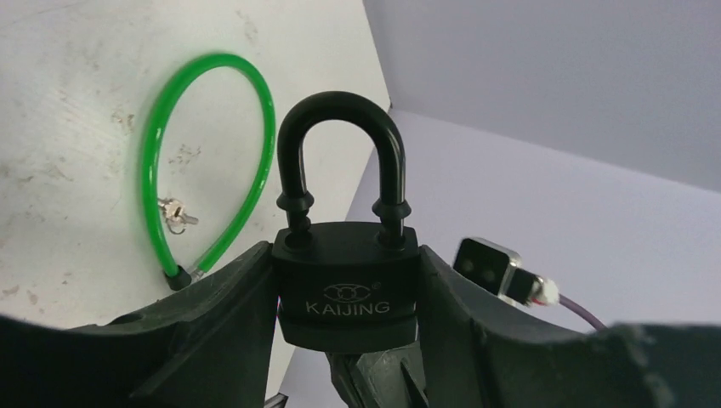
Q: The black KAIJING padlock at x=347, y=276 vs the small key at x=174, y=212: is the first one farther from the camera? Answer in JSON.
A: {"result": false}
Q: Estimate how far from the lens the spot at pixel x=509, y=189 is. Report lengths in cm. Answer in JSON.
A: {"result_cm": 84.0}
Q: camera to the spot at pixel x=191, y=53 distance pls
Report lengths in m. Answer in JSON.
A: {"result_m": 0.311}
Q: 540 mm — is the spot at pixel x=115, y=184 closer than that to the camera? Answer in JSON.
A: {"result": true}
